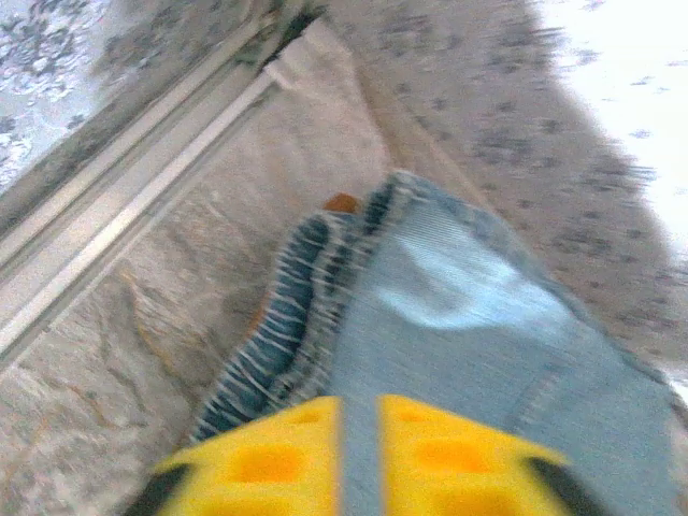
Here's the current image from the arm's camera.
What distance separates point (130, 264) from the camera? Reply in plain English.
Somewhere near 0.238 m.
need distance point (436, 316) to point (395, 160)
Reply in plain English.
My estimate is 0.167 m.
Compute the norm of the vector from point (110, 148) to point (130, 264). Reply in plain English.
I get 0.081 m.
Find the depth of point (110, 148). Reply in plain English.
I'd say 0.263 m.
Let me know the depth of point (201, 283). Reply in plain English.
The camera is 0.254 m from point (201, 283).
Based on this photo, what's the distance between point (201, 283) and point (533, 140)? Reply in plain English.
Around 0.254 m, point to point.
